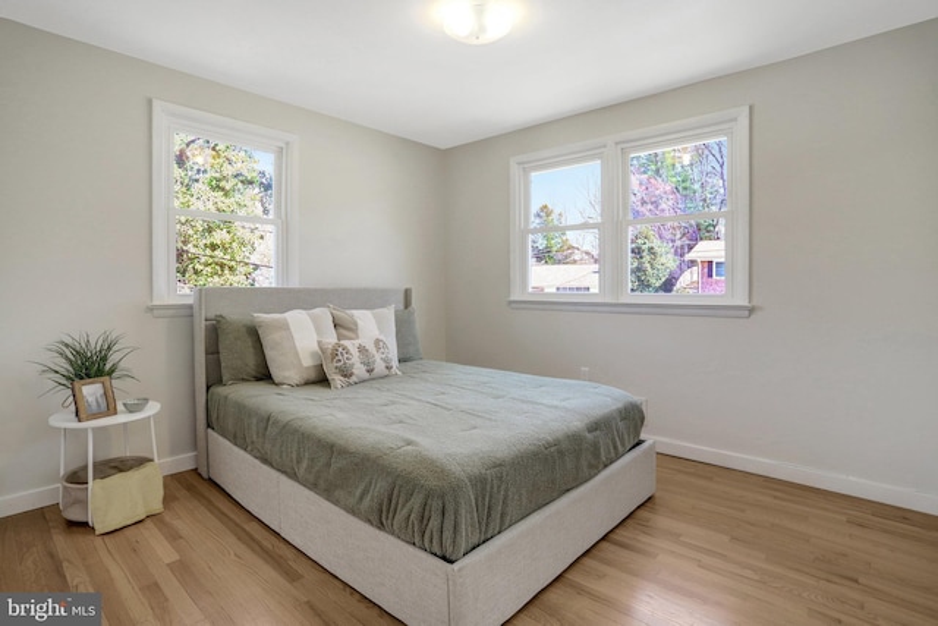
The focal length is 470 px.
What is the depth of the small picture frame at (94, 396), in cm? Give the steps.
Edges: (74, 403), (115, 396)
Real size ≈ 20.4 cm
Size in pixels = sqrt((115 - 74)^2 + (403 - 396)^2) = 42 px
Depth = focal length * real size / size in pixels = 470 * 20.4 / 42 = 228.3 cm
